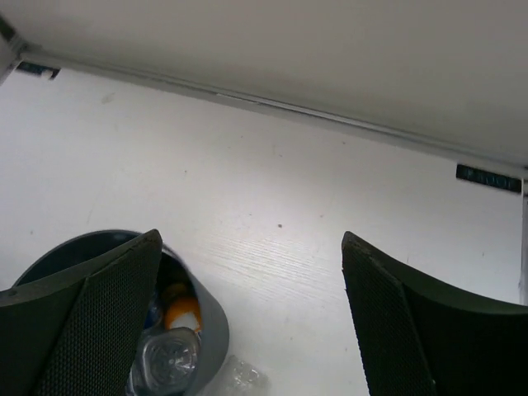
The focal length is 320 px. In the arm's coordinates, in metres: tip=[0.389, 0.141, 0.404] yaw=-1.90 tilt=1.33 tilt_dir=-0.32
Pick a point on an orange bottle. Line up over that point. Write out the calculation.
Orange bottle: at (181, 313)
Spot straight below the gripper: (270, 320)
Offset right in the image ≈ -0.119 m
Offset up in the image ≈ 0.001 m
Image right, in the arm's axes = (cos(yaw), sin(yaw)) = (cos(-1.90), sin(-1.90)) = (-0.323, -0.946)
Image up, in the arm's axes = (-sin(yaw), cos(yaw)) = (0.946, -0.323)
Move = offset right * image right + offset up * image up = -0.119 * (-0.323, -0.946) + 0.001 * (0.946, -0.323) = (0.039, 0.112) m
New position = tip + move = (0.389, 0.141) + (0.039, 0.112) = (0.428, 0.253) m
Distance to move = sqrt(0.039^2 + 0.112^2) = 0.119 m
Lined up to begin with (within 0.02 m)? 0.119 >= 0.02, so no
